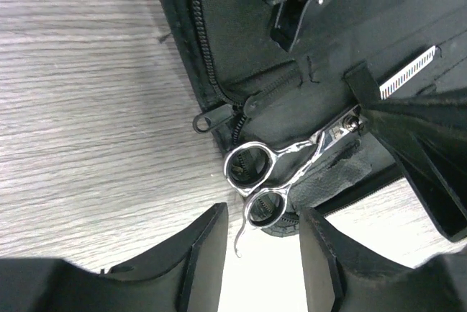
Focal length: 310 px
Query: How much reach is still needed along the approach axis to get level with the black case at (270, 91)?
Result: 4.3 cm
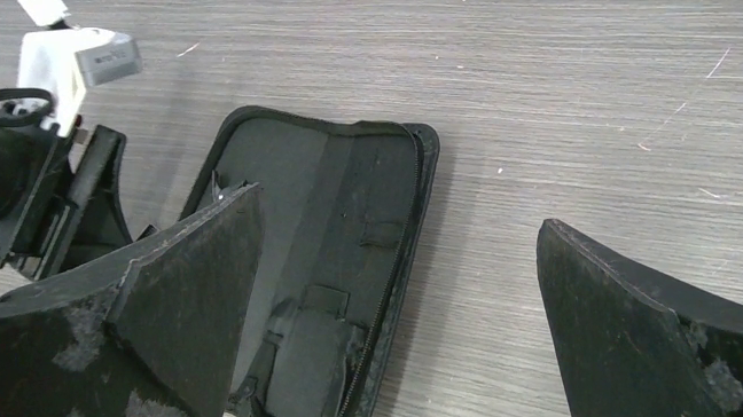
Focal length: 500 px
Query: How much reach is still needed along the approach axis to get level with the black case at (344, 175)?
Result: 14.7 cm
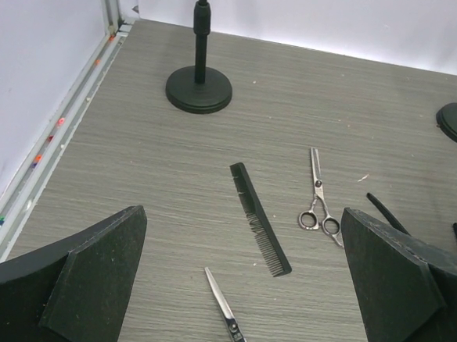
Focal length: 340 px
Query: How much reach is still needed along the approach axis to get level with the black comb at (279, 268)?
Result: 8.8 cm
